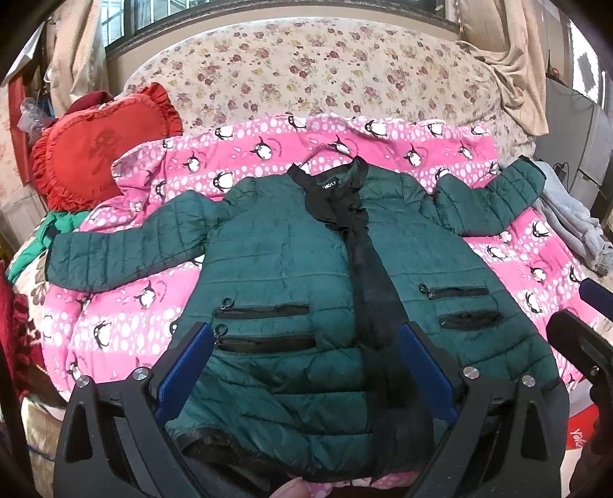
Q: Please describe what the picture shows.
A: A dark green quilted jacket is spread out with its sleeves extended over a pink blanket patterned with penguins, on a piece of furniture with floral upholstery, while black gripper fingers with blue pads appear in the foreground.
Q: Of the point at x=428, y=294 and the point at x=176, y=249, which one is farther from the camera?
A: the point at x=176, y=249
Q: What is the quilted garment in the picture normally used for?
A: It is normally worn over other clothing to keep a person warm in cold weather.
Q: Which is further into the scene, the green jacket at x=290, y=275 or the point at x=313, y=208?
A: the point at x=313, y=208
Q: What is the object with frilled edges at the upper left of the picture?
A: It is a red cushion with a ruffled border.
